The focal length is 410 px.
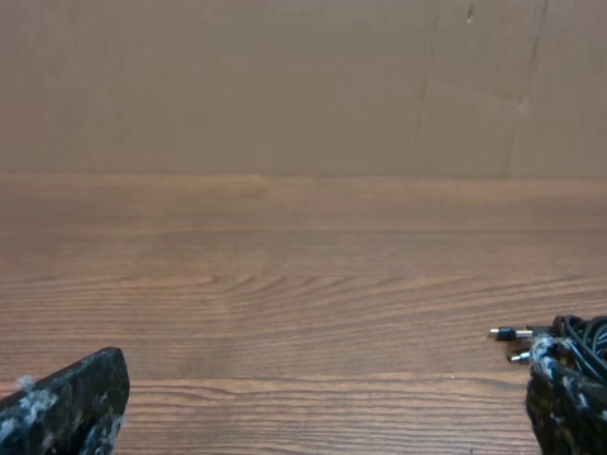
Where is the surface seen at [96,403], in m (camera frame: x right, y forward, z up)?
(-0.042, 0.086, -0.036)

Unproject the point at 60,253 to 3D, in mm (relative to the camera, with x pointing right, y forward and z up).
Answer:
(-250, 441, -27)

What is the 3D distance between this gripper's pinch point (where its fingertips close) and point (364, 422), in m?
0.198

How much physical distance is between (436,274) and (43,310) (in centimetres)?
35.6

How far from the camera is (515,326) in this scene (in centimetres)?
33.6

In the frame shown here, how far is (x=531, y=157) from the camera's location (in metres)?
0.605

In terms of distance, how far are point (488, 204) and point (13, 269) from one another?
547mm

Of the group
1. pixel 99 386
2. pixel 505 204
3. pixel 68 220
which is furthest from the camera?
pixel 505 204

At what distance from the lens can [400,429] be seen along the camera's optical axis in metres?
0.260

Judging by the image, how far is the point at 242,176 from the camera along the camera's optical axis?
24.18 inches

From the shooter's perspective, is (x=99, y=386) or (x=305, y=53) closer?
(x=99, y=386)

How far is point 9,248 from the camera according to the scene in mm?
448

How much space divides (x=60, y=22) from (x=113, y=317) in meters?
0.402

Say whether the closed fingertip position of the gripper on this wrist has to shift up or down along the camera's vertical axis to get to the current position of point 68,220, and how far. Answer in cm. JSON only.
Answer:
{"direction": "up", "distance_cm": 4.2}

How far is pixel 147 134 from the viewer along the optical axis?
0.598 meters

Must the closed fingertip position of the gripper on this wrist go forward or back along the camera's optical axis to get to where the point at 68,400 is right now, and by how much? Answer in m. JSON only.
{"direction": "back", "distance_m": 0.017}

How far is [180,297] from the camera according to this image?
0.377 m

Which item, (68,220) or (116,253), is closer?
(116,253)

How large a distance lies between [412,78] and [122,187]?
0.426m

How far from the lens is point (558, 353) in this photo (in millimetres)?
283

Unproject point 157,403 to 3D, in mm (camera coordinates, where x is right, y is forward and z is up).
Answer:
(-97, 282, -118)

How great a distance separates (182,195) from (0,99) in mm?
279

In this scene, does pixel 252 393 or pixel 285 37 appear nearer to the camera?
pixel 252 393

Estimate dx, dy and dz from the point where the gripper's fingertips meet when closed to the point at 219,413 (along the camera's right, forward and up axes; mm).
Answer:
(-61, 180, -89)

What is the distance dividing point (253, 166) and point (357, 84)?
19.0 centimetres

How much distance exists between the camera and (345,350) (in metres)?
0.319

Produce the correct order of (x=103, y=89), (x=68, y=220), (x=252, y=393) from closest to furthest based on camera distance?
(x=252, y=393) → (x=68, y=220) → (x=103, y=89)
